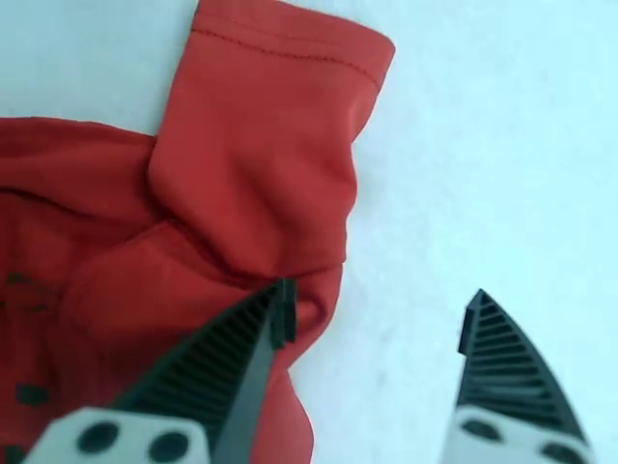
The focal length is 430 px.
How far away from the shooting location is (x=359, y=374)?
178 mm

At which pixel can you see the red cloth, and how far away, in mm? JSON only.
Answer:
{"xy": [262, 164], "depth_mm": 147}

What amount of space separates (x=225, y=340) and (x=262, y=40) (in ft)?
0.331

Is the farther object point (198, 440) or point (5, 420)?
point (5, 420)

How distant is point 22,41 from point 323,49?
107mm

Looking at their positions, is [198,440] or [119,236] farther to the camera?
[119,236]

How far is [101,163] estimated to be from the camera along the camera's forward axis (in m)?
0.148

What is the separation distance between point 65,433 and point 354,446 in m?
0.138

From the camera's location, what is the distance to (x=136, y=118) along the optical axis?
0.158 meters

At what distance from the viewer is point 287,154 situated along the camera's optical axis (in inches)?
5.78

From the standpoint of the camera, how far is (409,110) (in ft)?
0.513

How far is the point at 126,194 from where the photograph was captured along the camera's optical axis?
15.1 centimetres

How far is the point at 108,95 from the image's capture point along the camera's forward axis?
0.157 metres

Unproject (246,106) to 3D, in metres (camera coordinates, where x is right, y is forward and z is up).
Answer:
(-0.024, 0.148, 0.043)

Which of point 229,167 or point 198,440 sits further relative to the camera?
point 229,167

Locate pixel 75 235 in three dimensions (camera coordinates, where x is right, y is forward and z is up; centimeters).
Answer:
(-8.5, 15.4, -0.1)

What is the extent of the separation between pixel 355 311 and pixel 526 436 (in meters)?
0.100

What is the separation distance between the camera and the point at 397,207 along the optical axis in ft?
0.536
